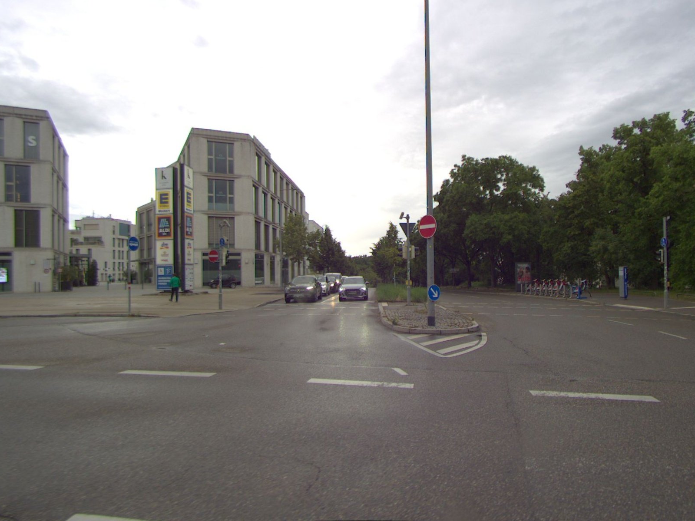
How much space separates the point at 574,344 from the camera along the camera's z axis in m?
8.57

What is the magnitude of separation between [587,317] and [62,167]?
59.4m

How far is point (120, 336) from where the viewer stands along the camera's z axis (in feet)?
33.7

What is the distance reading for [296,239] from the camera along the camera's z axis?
140 feet

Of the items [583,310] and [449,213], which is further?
[449,213]

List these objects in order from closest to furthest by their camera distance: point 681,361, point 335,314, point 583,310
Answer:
point 681,361
point 335,314
point 583,310

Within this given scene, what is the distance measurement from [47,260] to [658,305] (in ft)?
157

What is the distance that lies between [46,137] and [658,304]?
164 feet

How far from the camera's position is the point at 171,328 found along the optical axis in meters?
11.9

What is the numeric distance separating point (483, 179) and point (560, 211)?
7799 mm

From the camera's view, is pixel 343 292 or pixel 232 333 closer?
pixel 232 333

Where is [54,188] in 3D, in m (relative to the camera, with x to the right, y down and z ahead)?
(-29.94, -7.07, 45.22)

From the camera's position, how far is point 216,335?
10.0 meters

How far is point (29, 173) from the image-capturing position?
41195 millimetres

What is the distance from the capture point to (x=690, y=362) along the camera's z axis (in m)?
6.94

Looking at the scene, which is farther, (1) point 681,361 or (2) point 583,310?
(2) point 583,310

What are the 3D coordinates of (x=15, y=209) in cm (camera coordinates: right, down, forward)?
(-3061, -455, 4105)

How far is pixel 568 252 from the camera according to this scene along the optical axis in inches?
1463

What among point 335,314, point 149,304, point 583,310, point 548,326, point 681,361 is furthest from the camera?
point 149,304

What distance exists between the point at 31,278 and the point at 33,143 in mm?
12235

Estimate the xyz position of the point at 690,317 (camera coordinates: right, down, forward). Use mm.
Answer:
(12207, 1949, 14663)

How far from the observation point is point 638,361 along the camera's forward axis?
6.96 meters

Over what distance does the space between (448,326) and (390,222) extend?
119 feet
